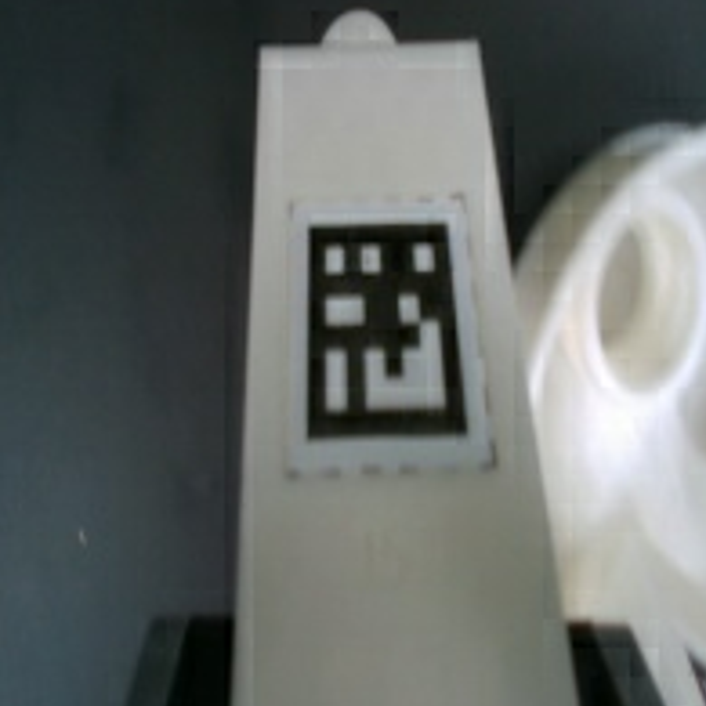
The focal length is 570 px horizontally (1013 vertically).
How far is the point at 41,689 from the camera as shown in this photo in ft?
0.578

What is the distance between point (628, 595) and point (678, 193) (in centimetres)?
6.6

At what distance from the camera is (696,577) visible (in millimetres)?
172

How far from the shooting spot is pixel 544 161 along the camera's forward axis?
0.168 metres

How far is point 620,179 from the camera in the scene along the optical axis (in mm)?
146

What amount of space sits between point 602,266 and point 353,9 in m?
0.081

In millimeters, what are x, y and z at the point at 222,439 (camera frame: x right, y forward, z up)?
(-39, 171, -15)

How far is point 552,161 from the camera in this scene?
0.550 feet

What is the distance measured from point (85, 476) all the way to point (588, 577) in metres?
0.150

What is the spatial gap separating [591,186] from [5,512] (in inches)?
6.99

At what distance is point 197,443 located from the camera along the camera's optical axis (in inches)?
6.72

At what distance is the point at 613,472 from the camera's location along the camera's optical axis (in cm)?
16.8

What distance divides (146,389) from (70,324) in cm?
2.3

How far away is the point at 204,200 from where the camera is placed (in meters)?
0.163

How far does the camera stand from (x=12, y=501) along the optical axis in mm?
169

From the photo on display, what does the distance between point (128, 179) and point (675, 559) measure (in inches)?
6.73

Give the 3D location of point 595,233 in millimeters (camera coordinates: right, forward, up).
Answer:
(60, 142, 17)

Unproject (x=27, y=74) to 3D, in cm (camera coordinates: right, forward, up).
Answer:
(-9.0, 15.7, 4.3)
